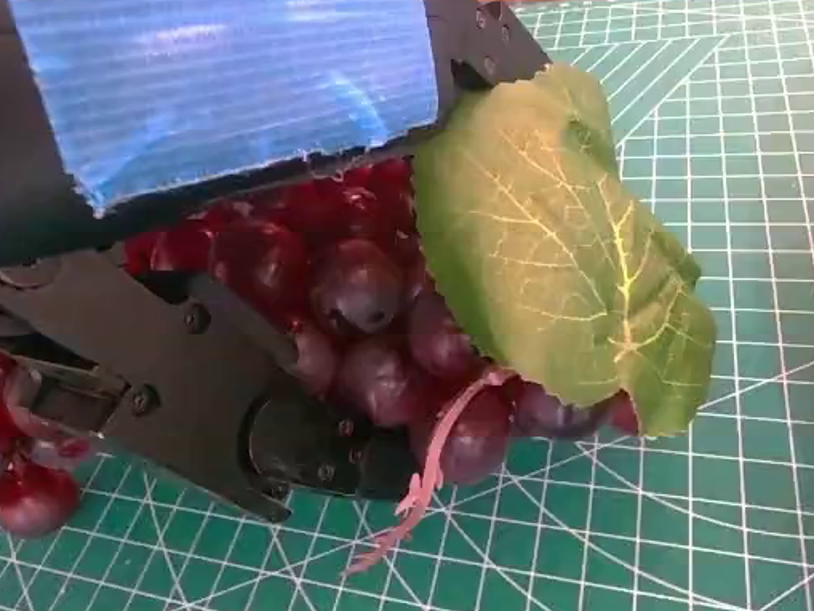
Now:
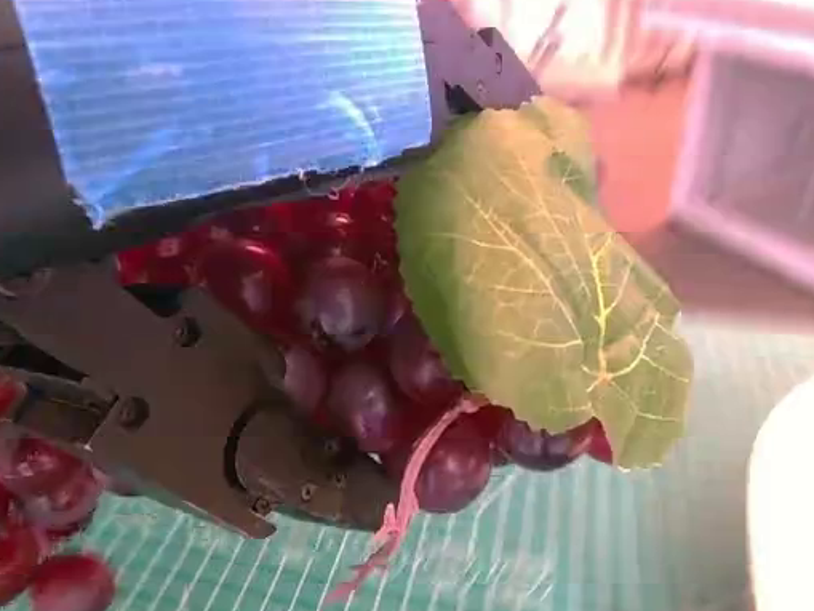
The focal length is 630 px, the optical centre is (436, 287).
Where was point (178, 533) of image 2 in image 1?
hidden
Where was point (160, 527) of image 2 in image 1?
hidden
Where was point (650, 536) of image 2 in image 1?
[773, 264]
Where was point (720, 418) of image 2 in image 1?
out of view
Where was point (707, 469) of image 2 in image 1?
out of view
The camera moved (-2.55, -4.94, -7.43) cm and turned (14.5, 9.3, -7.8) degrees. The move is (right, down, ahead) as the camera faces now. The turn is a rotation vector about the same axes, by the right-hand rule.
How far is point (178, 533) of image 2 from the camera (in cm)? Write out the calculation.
Same point in image 1: hidden, so can't triangulate
Depth ≈ 23.5 cm
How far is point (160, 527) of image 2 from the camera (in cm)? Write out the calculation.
Same point in image 1: hidden, so can't triangulate
Depth ≈ 23.7 cm
